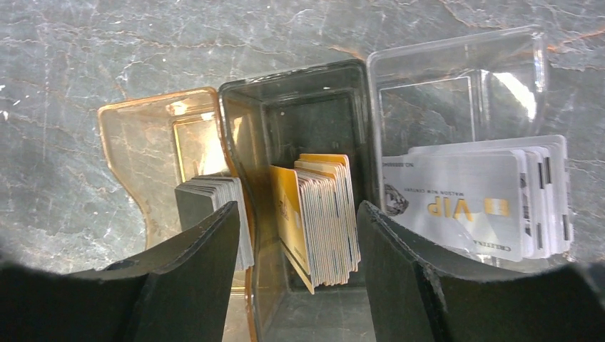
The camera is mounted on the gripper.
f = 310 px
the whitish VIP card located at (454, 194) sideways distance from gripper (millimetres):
right by 93
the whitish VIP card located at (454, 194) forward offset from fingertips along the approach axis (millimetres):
23
